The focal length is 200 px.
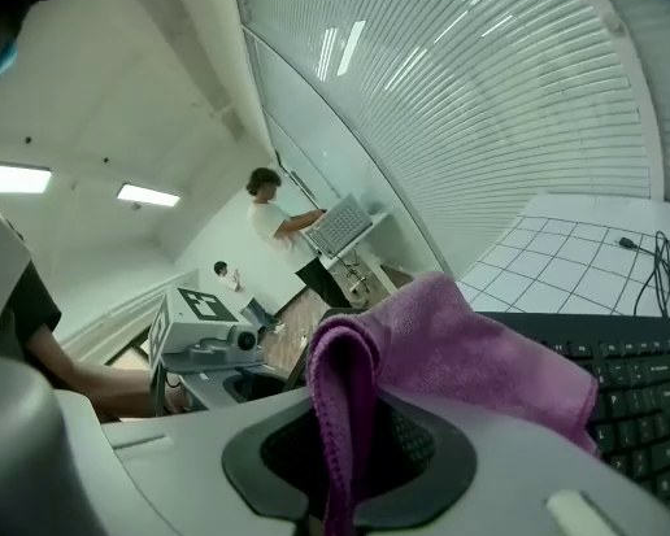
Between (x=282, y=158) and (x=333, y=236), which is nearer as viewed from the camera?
(x=333, y=236)

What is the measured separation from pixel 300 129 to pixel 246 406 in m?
1.965

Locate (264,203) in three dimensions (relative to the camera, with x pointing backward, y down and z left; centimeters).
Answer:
(-167.0, -57.4, 62.2)

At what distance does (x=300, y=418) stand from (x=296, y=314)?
12.398ft

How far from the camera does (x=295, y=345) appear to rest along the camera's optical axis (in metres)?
2.745

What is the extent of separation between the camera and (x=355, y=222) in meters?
1.396

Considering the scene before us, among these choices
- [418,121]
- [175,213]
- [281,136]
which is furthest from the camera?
[175,213]

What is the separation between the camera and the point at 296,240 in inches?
65.37

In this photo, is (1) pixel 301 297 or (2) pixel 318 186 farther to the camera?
(1) pixel 301 297

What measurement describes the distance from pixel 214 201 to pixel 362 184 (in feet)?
11.473

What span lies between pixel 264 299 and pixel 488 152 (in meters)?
4.294

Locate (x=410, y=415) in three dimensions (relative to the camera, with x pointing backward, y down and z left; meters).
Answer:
(-0.061, 0.058, -0.029)

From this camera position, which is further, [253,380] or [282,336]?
[282,336]

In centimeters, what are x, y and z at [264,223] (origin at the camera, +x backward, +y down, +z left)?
(-160.8, -37.4, 59.2)

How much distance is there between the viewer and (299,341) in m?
2.774

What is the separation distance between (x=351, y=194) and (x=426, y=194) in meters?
0.572

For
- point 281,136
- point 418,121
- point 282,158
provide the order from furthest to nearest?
1. point 282,158
2. point 281,136
3. point 418,121

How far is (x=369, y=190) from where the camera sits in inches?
56.25

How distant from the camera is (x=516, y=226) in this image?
0.360 m

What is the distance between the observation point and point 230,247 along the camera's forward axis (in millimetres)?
3840

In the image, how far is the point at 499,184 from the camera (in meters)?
0.504

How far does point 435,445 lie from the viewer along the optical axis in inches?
1.70

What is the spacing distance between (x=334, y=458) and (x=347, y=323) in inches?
2.46
